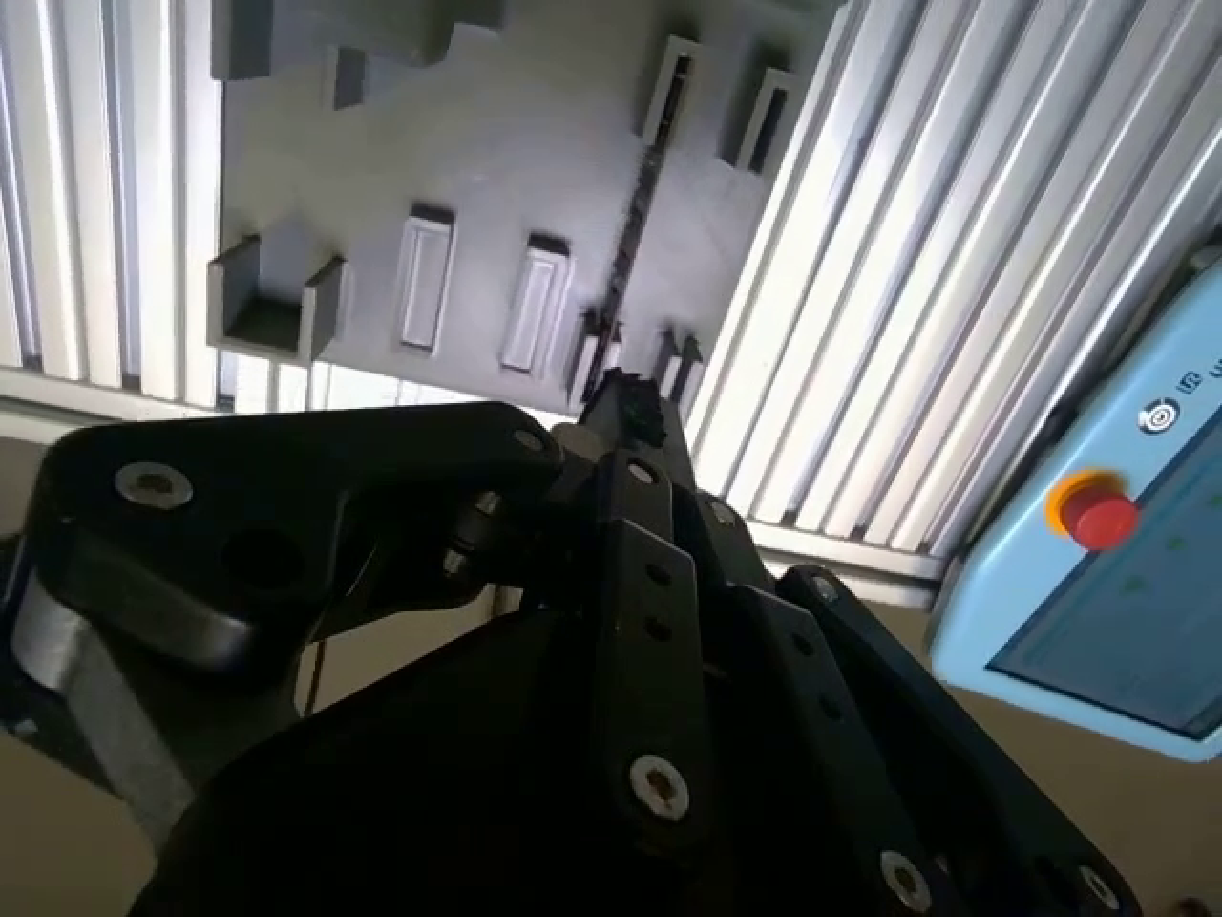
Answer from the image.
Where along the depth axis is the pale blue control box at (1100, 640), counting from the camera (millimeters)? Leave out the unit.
400
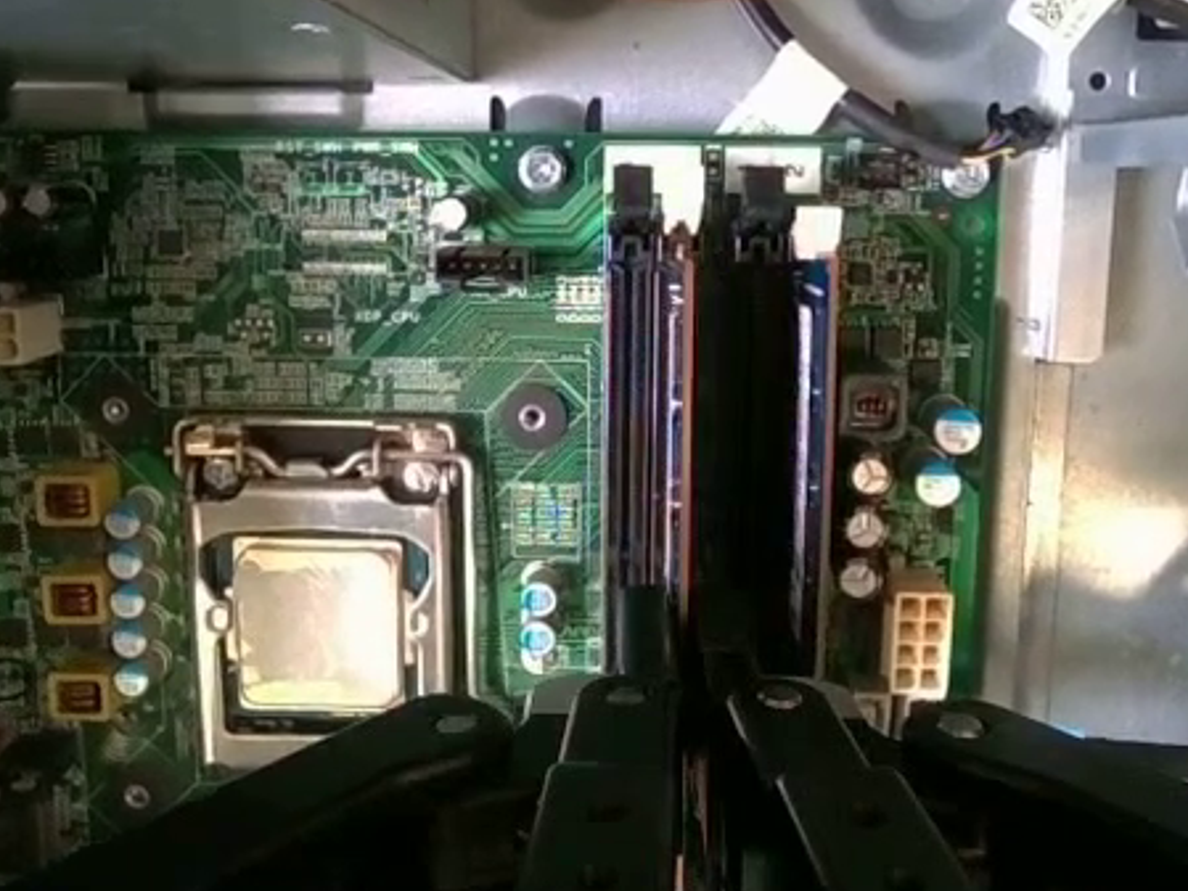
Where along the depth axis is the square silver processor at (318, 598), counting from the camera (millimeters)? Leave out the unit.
186
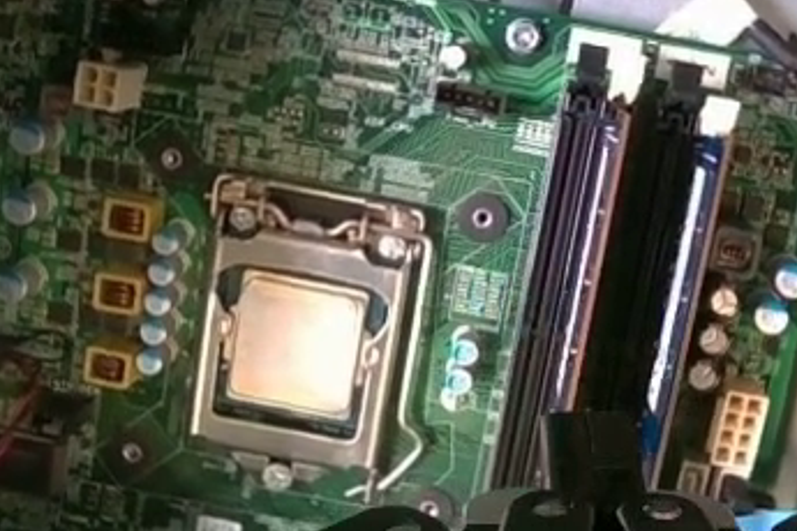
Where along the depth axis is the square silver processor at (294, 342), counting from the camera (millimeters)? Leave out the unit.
215
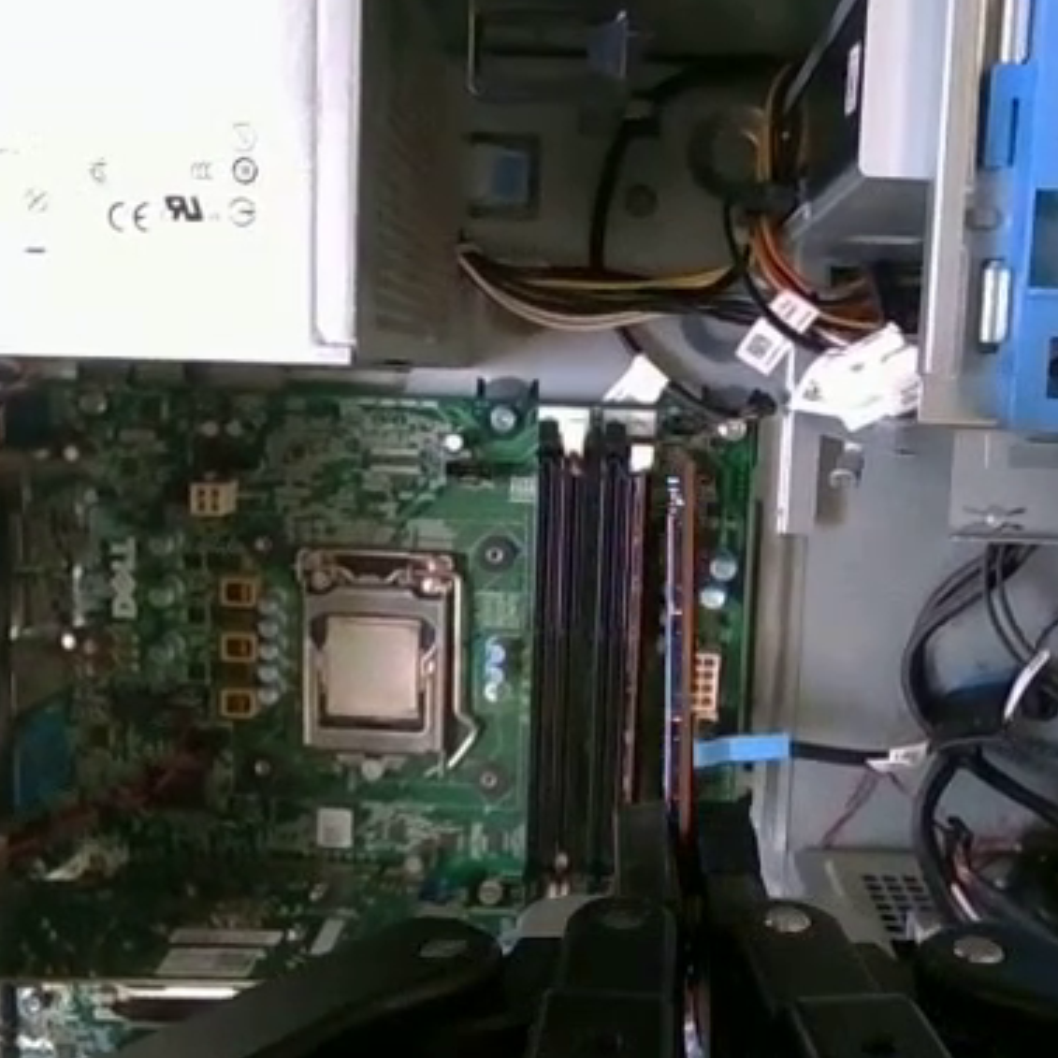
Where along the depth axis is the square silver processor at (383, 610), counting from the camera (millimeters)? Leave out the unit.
356
